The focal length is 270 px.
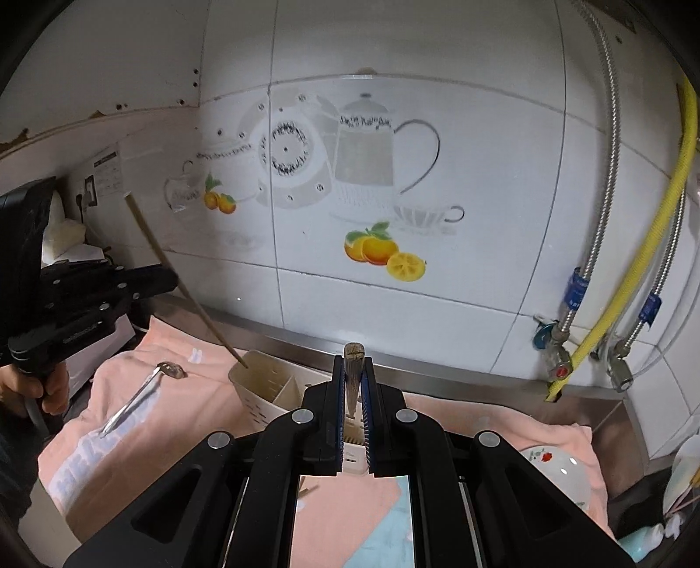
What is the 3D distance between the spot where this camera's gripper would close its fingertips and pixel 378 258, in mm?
208

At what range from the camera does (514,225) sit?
9.58 inches

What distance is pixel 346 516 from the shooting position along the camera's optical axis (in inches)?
10.76

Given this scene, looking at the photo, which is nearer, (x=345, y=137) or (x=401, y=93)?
(x=401, y=93)

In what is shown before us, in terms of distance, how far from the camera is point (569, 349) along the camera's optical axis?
0.286 metres

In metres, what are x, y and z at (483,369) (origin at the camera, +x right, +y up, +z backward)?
(0.197, -0.106, -0.352)

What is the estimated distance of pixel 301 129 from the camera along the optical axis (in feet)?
0.846

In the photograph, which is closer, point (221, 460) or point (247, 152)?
point (221, 460)

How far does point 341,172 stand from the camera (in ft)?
0.898

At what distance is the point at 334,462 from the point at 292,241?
1.006 feet

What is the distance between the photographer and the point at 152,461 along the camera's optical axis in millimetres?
288

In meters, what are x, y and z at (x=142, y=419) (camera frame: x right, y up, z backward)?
(-0.380, -0.225, -0.349)

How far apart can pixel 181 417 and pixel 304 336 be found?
273 millimetres

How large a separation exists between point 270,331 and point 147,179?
1.218 ft

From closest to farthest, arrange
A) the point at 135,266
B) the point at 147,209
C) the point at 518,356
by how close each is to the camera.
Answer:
the point at 518,356 → the point at 147,209 → the point at 135,266

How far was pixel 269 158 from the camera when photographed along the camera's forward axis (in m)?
0.287

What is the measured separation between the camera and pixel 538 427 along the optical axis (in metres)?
0.315

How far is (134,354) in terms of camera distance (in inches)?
17.23

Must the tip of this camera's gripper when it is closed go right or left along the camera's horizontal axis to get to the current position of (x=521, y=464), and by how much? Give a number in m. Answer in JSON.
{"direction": "right", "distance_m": 0.046}

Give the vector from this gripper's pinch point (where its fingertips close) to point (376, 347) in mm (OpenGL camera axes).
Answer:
(40, -37, -260)

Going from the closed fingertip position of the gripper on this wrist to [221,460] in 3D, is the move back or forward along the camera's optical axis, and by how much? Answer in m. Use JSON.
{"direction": "back", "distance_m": 0.072}

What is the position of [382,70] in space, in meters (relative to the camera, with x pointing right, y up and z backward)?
(0.034, 0.231, -0.200)

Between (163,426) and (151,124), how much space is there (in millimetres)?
525

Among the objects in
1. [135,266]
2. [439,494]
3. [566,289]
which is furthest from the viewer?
[135,266]

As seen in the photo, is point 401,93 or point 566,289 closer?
point 401,93

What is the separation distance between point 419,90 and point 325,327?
336mm

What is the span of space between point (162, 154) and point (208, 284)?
25.2 cm
